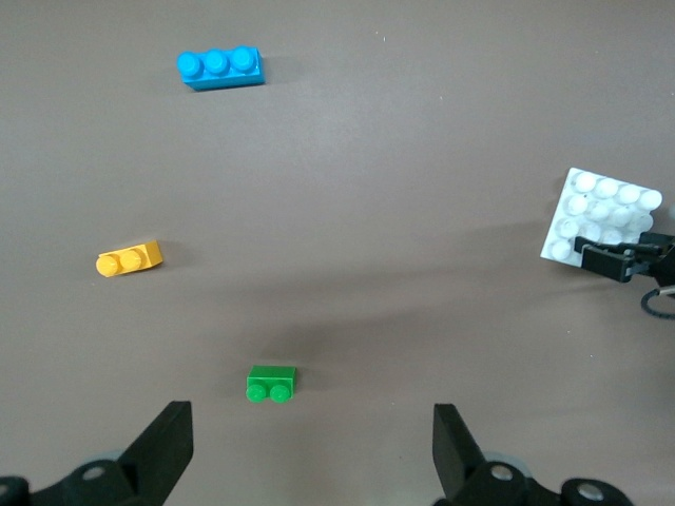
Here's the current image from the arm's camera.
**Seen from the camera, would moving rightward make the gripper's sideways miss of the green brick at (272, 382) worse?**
yes

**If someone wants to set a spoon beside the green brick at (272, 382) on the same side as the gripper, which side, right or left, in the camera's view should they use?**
right

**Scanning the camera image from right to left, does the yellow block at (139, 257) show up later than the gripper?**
yes

